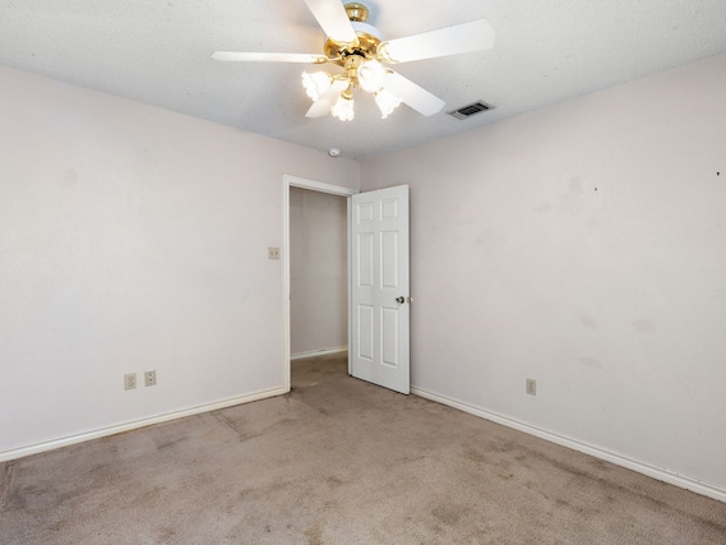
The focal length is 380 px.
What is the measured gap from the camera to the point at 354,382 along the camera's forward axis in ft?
13.3

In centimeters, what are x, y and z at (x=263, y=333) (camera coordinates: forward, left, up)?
(354, 92, -57)

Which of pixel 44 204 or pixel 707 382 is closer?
pixel 707 382

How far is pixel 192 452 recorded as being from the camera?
2498 mm

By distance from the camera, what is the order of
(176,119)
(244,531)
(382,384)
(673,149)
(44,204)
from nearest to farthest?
1. (244,531)
2. (673,149)
3. (44,204)
4. (176,119)
5. (382,384)

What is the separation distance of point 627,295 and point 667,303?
0.69ft

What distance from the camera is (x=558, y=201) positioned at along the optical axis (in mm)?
2647

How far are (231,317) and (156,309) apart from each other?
1.95 ft

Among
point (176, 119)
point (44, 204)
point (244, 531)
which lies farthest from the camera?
point (176, 119)

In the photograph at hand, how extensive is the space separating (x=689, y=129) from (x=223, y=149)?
3.30 metres

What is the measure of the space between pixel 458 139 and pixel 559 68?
1151 mm

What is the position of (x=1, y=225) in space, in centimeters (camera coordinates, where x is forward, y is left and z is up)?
(240, 222, 29)

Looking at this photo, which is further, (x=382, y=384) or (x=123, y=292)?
(x=382, y=384)

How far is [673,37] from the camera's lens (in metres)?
1.88

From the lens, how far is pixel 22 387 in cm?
246

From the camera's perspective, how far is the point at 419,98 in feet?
6.45

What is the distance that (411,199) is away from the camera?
3.73 m

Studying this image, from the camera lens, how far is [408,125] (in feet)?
10.4

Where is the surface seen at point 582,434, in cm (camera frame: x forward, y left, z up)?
(251, -150, -110)

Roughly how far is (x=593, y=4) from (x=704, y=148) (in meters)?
1.07

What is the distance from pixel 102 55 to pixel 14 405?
220 cm

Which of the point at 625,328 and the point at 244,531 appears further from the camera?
the point at 625,328

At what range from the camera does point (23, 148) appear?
2.46 m
